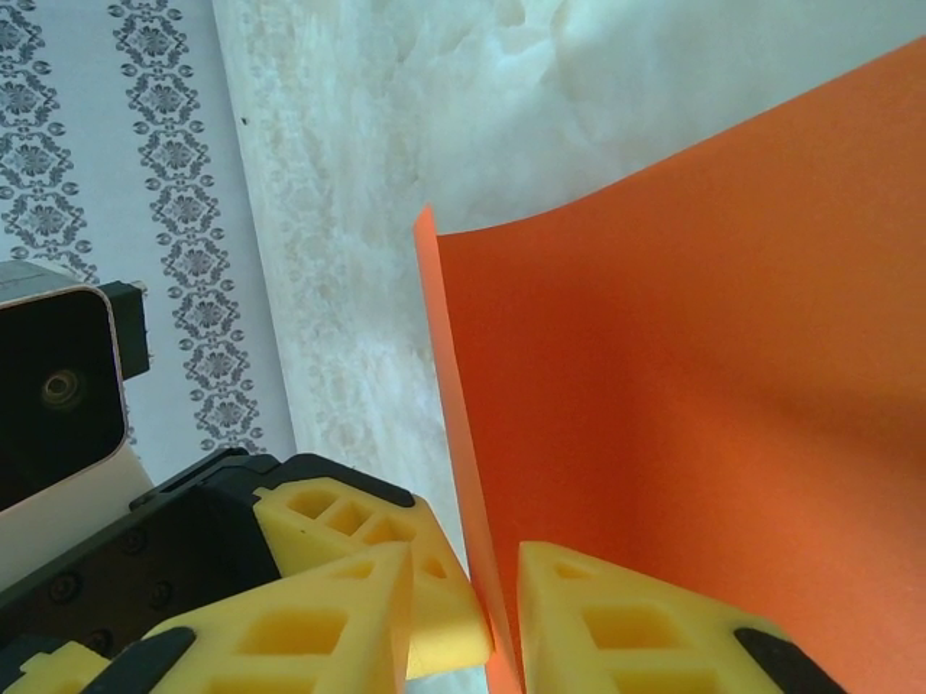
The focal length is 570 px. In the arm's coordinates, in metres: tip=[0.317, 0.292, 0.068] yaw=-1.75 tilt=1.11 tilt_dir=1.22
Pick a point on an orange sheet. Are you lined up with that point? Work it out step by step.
Orange sheet: pixel (680, 354)
Where the gripper would land if it went straight down: (695, 490)
Error right in the image ~ -0.007 m
Error up in the image ~ 0.027 m
Image right, in the arm's axes = (cos(yaw), sin(yaw)) = (cos(-1.75), sin(-1.75)) = (-0.178, -0.984)
Image up, in the arm's axes = (-sin(yaw), cos(yaw)) = (0.984, -0.178)
Move = error right * image right + error up * image up = -0.007 * (-0.178, -0.984) + 0.027 * (0.984, -0.178) = (0.028, 0.002) m
Goal = tip + move = (0.317, 0.292) + (0.028, 0.002) = (0.345, 0.294) m
Length of the move = sqrt(0.028**2 + 0.002**2) = 0.028 m
Lined up (within 0.02 m)? 0.028 >= 0.02, so no
